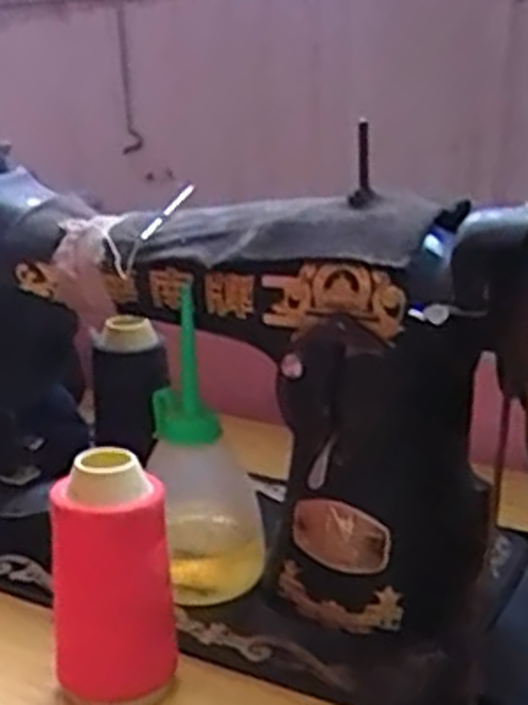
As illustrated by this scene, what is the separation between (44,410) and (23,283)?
13.4 cm

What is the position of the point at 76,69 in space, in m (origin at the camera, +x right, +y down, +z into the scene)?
(-0.135, -0.202, 0.707)

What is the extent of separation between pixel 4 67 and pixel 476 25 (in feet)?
1.182

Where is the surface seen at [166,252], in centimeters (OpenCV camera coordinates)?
(-4.5, -4.6, 45.2)

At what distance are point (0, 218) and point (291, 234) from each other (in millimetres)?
164

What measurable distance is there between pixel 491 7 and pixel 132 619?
39.5cm

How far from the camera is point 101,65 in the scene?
68.8cm

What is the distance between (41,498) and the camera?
58.5cm

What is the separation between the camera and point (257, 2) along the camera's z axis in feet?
2.087

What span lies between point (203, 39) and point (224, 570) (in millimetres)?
352

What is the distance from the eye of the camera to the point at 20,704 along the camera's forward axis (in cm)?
40.0

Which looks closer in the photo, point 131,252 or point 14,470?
point 131,252

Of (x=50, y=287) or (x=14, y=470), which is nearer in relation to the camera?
(x=50, y=287)

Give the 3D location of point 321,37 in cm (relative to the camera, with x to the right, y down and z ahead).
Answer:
(3.5, -19.8, 63.2)

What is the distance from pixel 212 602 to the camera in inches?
18.68

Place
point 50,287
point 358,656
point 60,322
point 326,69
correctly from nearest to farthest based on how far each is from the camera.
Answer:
point 358,656 < point 50,287 < point 60,322 < point 326,69

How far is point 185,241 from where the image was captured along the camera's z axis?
45.4 centimetres

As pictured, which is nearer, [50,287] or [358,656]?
[358,656]

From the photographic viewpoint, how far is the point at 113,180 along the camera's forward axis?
0.725 metres

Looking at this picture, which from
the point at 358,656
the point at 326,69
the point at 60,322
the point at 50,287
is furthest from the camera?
the point at 326,69

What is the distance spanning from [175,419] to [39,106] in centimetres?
36.7

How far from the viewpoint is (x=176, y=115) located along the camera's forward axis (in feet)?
2.215

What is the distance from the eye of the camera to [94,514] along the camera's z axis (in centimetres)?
36.8
